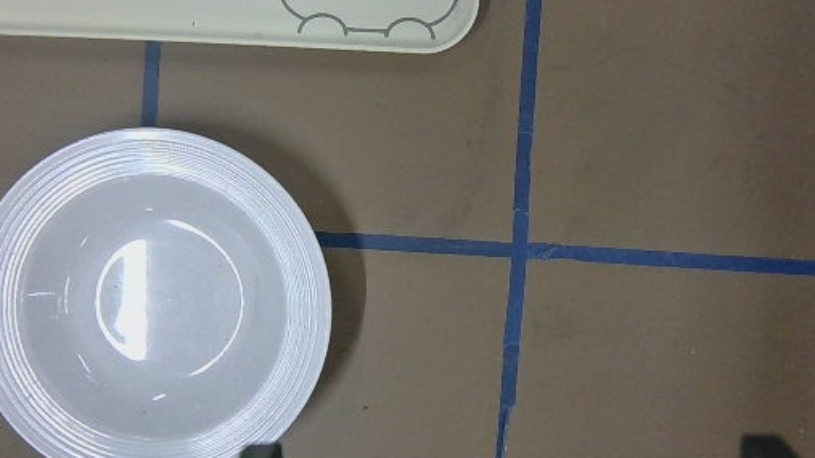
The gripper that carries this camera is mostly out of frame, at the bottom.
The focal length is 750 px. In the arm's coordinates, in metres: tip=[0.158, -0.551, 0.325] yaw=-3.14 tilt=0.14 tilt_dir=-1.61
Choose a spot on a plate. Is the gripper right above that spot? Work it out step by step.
Plate: pixel (150, 307)
Where the gripper would land: (470, 291)
Offset right in the picture ≈ -0.206 m
Offset up in the picture ≈ -0.006 m
Picture right, in the arm's axes = (cos(yaw), sin(yaw)) = (cos(-3.14), sin(-3.14)) = (-1.000, -0.002)
Picture up, in the arm's axes = (-sin(yaw), cos(yaw)) = (0.002, -1.000)
Move = offset right × picture right + offset up × picture up = -0.206 × (-1.000, -0.002) + (-0.006) × (0.002, -1.000) = (0.206, 0.006) m
Target = tip + move = (0.158, -0.551) + (0.206, 0.006) = (0.364, -0.545) m
Length of the move = √(0.206² + 0.006²) = 0.206 m
Lined up (within 0.02 m)? 0.206 ≥ 0.02, so no
